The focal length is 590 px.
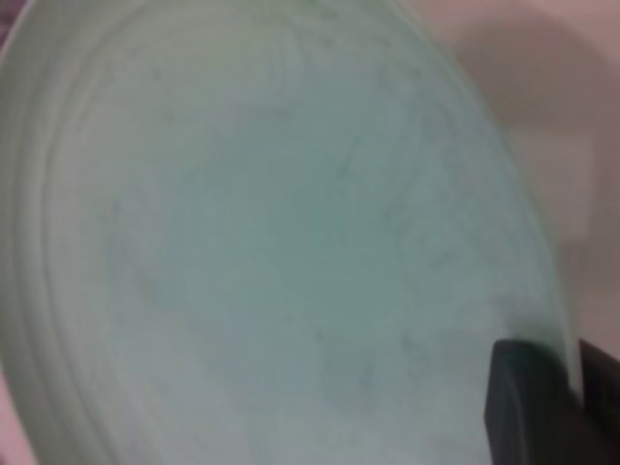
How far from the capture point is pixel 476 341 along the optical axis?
0.455ft

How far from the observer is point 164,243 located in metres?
0.202

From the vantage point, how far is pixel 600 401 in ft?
0.362

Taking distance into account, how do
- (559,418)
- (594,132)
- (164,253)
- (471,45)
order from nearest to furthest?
(559,418) < (594,132) < (471,45) < (164,253)

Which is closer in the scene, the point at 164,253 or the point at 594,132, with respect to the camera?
the point at 594,132

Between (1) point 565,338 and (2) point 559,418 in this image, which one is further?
(1) point 565,338

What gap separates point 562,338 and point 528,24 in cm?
8.7

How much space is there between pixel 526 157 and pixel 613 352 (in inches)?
2.15

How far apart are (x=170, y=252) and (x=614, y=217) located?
13.4 cm

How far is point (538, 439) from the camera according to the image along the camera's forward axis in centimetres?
8.8

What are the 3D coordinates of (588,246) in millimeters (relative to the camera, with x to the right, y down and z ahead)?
(72, 2, 151)

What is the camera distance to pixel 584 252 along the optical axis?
5.96 inches

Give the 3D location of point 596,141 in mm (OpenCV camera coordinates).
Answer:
(73, -24, 149)

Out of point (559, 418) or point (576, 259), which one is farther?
point (576, 259)

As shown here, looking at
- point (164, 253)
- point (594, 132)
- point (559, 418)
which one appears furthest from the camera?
point (164, 253)

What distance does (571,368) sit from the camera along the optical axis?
0.388 ft

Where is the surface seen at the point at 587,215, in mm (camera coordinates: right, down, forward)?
(72, -6, 151)

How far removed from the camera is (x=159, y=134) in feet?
0.635

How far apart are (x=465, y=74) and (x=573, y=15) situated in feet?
0.106

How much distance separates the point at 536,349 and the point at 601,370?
14mm

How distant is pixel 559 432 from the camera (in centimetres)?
9.0

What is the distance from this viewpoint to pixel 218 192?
18.3cm
